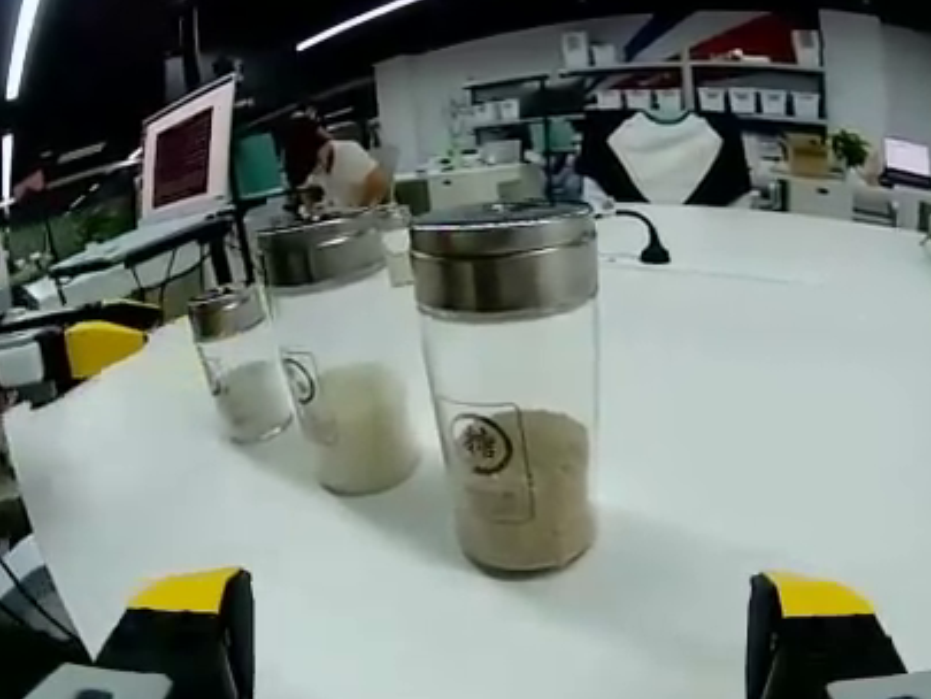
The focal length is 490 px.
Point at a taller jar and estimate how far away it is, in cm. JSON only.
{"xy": [502, 270], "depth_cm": 11.7}
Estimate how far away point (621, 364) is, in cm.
30.8
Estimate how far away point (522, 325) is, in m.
0.123
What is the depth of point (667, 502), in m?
0.187
